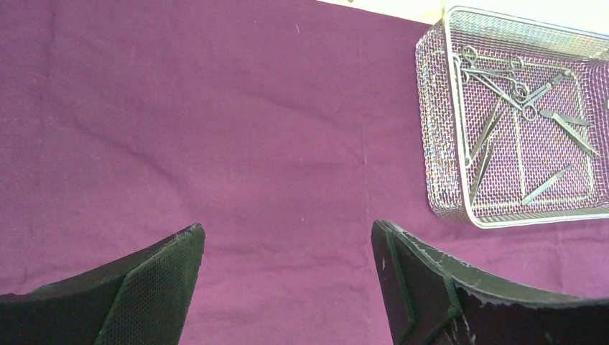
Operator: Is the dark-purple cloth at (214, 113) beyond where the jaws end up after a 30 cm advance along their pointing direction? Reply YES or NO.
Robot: NO
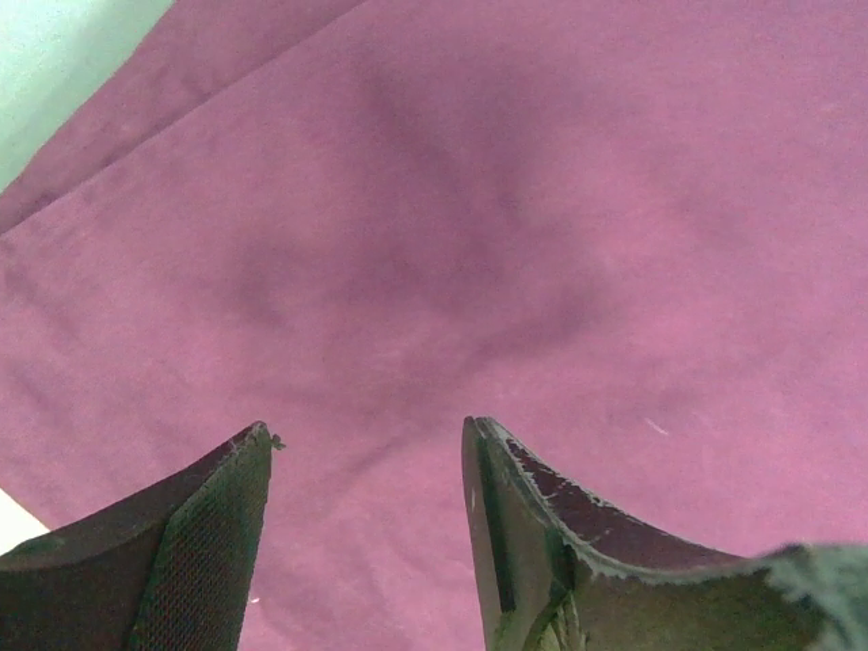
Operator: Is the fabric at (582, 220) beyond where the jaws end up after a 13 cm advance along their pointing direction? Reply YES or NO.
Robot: NO
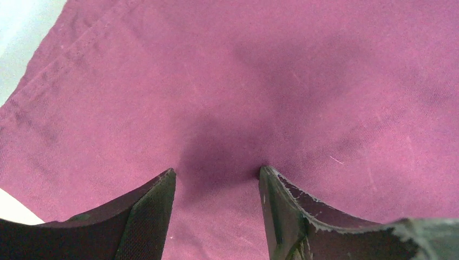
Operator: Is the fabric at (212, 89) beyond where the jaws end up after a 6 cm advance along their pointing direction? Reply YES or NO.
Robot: NO
